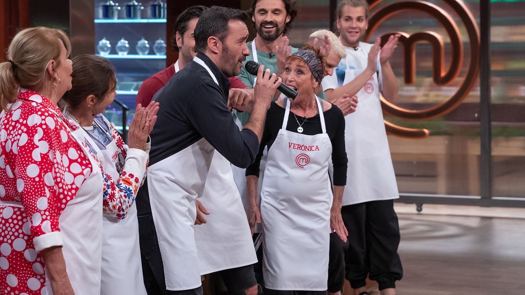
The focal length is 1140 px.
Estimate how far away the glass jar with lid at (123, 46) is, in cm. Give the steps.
Endpoints: (122, 37), (122, 56)
True span: about 18.2 cm
Span in the image = 56 - 37 = 19 px
Depth = focal length * true span / span in the image = 1140 * 18.2 / 19 = 1092.0 cm
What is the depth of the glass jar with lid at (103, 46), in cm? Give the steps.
Endpoints: (104, 37), (104, 56)
True span: about 18.6 cm
Span in the image = 56 - 37 = 19 px
Depth = focal length * true span / span in the image = 1140 * 18.6 / 19 = 1116.0 cm
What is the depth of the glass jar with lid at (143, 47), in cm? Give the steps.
Endpoints: (142, 37), (142, 55)
True span: about 17.4 cm
Span in the image = 55 - 37 = 18 px
Depth = focal length * true span / span in the image = 1140 * 17.4 / 18 = 1102.0 cm
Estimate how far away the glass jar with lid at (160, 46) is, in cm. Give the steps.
Endpoints: (159, 38), (159, 55)
True span: about 16.7 cm
Span in the image = 55 - 38 = 17 px
Depth = focal length * true span / span in the image = 1140 * 16.7 / 17 = 1119.9 cm
